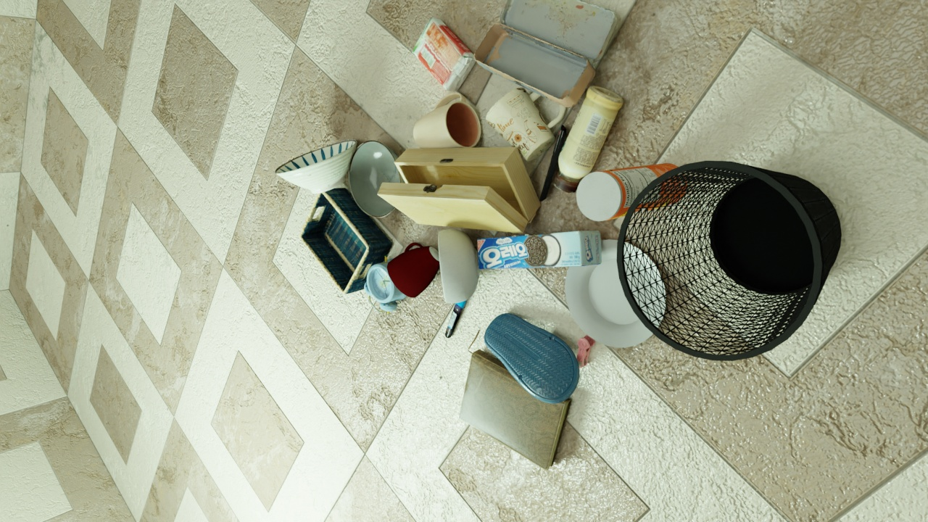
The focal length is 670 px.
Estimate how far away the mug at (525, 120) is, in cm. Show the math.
Opposite edges: (505, 94), (552, 141)
Real span parallel to the image plane ≈ 10.9 cm
Span in pixels = sqrt((552 - 505)^2 + (141 - 94)^2) = 66 px
Distance from the camera = focal length * real span / span in pixels = 670 * 10.9 / 66 = 110.7 cm
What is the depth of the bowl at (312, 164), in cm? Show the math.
Opposite edges: (275, 172), (357, 145)
Real span parallel to the image plane ≈ 17.6 cm
Span in pixels = sqrt((357 - 275)^2 + (172 - 145)^2) = 86 px
Distance from the camera = focal length * real span / span in pixels = 670 * 17.6 / 86 = 137.1 cm
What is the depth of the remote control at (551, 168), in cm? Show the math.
Opposite edges: (565, 126), (543, 200)
Real span parallel to the image plane ≈ 12.5 cm
Span in pixels = sqrt((565 - 543)^2 + (200 - 126)^2) = 77 px
Distance from the camera = focal length * real span / span in pixels = 670 * 12.5 / 77 = 108.8 cm
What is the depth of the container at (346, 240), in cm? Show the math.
Opposite edges: (318, 195), (381, 262)
Real span parallel to the image plane ≈ 19.6 cm
Span in pixels = sqrt((381 - 318)^2 + (262 - 195)^2) = 92 px
Distance from the camera = focal length * real span / span in pixels = 670 * 19.6 / 92 = 142.7 cm
